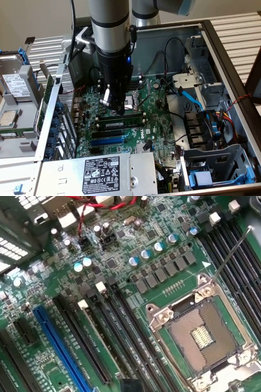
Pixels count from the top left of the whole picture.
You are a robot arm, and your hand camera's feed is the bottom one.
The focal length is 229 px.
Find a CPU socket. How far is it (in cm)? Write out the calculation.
Pixel: (201, 336)
Edges: (179, 298), (229, 382)
Apparent size = √((229 - 179)² + (382 - 298)²) = 98 px
True size ≈ 8.6 cm
Depth = focal length × true size / apparent size = 229 × 8.6 / 98 = 20.1 cm
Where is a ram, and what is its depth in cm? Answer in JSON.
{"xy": [103, 343], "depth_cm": 20.7}
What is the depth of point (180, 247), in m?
0.21
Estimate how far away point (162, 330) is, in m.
0.21
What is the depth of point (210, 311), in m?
0.21
